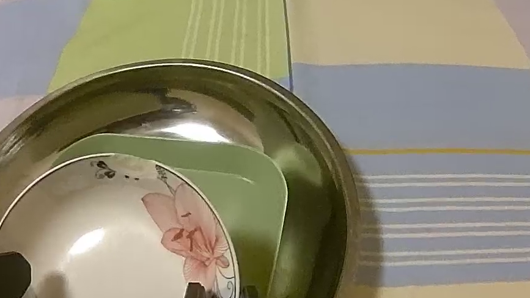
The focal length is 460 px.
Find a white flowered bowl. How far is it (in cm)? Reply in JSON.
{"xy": [114, 234], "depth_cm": 17.7}
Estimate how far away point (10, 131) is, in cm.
25.7
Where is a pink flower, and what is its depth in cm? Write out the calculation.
Pixel: (192, 231)
Edge pixels: (168, 194), (215, 279)
Apparent size = sqrt((215 - 168)**2 + (279 - 194)**2) = 97 px
Actual size ~ 3.6 cm
Distance from the camera = focal length * actual size / apparent size = 460 * 3.6 / 97 = 17.1 cm
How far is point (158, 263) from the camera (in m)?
0.170
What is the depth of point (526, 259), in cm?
18.3
